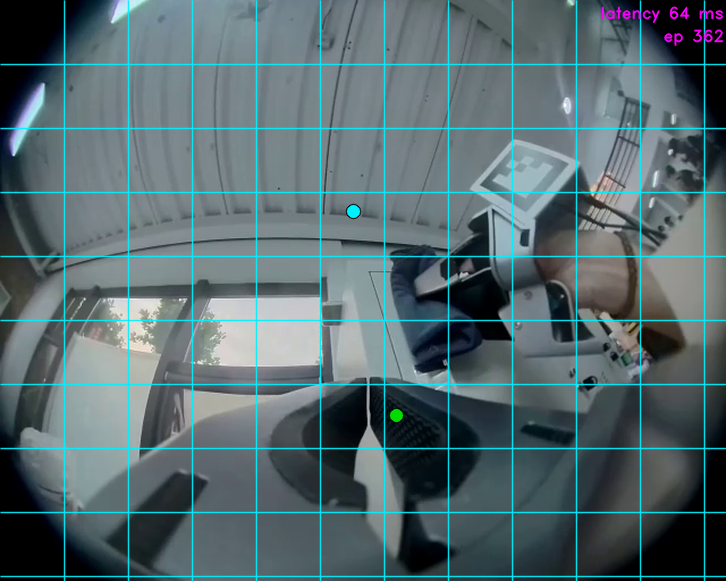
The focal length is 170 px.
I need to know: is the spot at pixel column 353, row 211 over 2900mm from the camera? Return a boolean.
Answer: False
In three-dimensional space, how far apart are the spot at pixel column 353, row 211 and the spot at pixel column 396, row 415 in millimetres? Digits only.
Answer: 1339
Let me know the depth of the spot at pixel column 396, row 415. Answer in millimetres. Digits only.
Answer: 76
